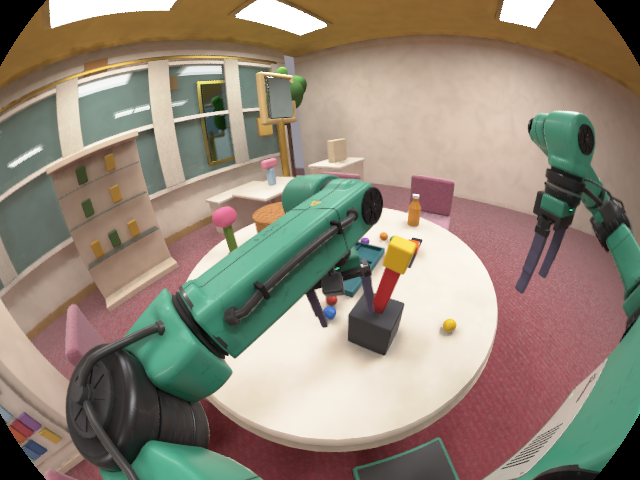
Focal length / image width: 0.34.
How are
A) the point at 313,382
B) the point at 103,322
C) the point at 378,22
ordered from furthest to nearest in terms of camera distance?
the point at 378,22, the point at 103,322, the point at 313,382

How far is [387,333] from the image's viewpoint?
475mm

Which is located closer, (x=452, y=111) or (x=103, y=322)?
(x=103, y=322)

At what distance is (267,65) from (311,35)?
1.075 meters

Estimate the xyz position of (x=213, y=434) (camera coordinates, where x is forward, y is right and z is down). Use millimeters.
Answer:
(788, -604, 1102)

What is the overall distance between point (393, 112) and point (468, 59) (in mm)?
1955

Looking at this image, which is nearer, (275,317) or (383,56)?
(275,317)

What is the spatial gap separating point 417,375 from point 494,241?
274.1cm

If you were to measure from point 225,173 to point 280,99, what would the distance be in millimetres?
1644

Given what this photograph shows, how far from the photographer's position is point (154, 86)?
6.231 ft

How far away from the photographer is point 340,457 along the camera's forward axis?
70.6 centimetres

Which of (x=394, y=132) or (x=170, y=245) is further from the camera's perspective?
(x=394, y=132)

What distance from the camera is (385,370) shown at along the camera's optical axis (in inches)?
19.01

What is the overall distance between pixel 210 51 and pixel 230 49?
473 millimetres

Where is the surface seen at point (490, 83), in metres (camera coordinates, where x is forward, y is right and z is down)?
(2.324, 3.018, -2.770)

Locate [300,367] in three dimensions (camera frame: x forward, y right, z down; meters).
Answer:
(0.516, -0.052, 0.340)

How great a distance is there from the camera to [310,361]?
1.744ft

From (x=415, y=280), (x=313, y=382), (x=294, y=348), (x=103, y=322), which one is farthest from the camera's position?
(x=103, y=322)

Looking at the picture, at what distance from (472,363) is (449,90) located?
4380 mm

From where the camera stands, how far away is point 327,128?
4.707m

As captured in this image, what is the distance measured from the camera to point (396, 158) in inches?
163.70

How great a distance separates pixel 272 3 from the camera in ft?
5.094

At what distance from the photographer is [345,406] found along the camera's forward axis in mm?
409
